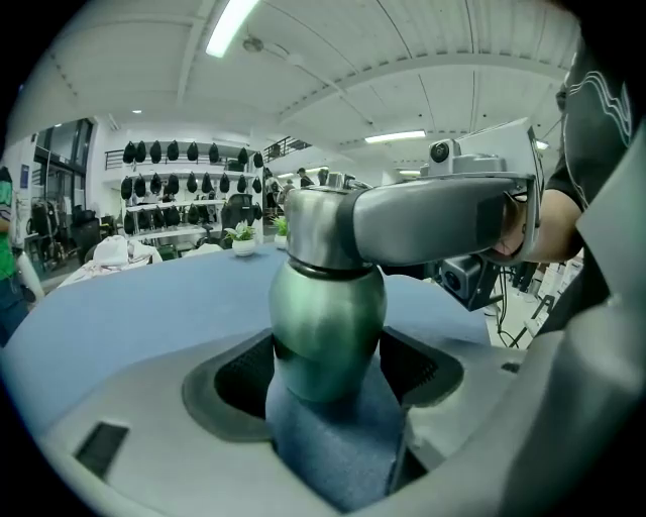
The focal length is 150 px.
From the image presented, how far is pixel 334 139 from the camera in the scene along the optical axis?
3.500 metres

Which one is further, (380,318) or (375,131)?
(375,131)

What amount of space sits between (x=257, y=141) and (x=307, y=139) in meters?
1.313

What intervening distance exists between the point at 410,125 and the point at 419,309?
3.779 m

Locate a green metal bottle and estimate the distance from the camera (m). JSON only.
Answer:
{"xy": [329, 323], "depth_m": 0.075}

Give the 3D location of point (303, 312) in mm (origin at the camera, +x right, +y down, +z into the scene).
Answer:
(-12, 30, 77)

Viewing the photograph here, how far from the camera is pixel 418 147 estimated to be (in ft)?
10.170

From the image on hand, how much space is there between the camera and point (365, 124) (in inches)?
102.27

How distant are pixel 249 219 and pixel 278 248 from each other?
5.181ft

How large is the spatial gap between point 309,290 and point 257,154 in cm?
268.7

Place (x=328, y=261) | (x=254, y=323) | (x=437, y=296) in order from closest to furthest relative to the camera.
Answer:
(x=328, y=261)
(x=254, y=323)
(x=437, y=296)

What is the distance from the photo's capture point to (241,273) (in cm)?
28.9

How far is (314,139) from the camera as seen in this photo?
324.5cm

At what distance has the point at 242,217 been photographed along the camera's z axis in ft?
5.348

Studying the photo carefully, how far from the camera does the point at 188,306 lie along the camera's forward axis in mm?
173

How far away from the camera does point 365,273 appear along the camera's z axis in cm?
8.0

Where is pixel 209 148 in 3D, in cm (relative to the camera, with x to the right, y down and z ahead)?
(-161.3, -148.4, 155.5)

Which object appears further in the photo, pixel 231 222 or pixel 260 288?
pixel 231 222
